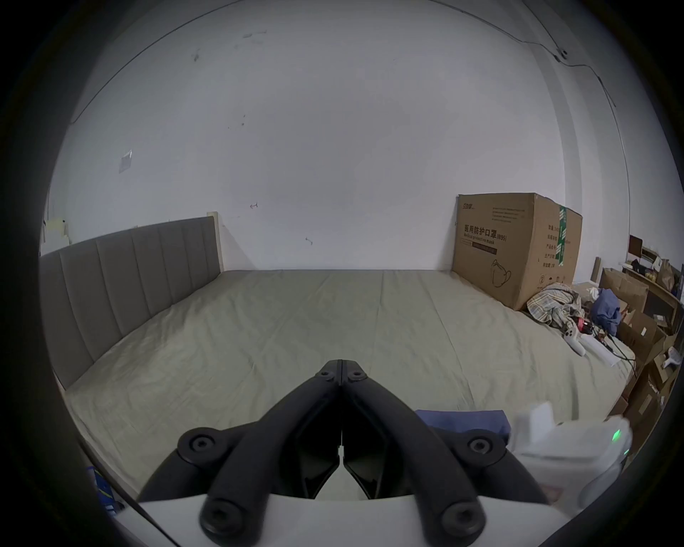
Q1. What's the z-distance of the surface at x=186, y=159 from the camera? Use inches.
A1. About 37.2 in

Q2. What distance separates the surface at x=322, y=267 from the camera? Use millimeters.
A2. About 1200 mm

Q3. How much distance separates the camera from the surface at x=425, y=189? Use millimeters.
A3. About 1072 mm

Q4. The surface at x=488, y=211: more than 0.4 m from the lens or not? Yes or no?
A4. Yes

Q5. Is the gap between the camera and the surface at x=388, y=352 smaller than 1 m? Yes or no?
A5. Yes

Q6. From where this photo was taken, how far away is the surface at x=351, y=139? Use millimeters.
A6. About 978 mm

